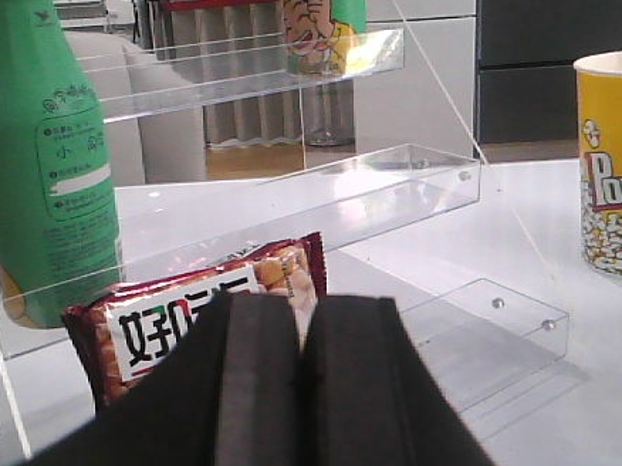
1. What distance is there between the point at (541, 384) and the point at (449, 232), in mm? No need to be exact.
approx 267 mm
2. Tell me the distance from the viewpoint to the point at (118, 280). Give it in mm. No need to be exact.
362 mm or so.
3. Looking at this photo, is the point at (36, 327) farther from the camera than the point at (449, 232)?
no
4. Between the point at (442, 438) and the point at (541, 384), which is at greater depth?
The point at (541, 384) is the more distant one.
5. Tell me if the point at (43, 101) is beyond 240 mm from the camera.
yes
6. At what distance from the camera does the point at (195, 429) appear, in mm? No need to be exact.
The depth is 78 mm.
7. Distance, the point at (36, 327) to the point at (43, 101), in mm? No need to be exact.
About 114 mm.
